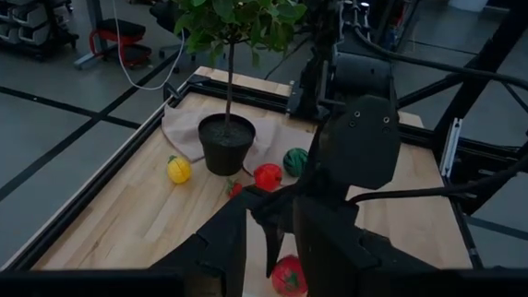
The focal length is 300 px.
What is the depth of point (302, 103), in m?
0.859
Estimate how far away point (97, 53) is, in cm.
274.4
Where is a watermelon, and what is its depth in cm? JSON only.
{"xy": [295, 155], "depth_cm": 65.2}
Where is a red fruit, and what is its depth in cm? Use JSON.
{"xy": [267, 172], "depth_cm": 61.6}
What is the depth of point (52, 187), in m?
1.628
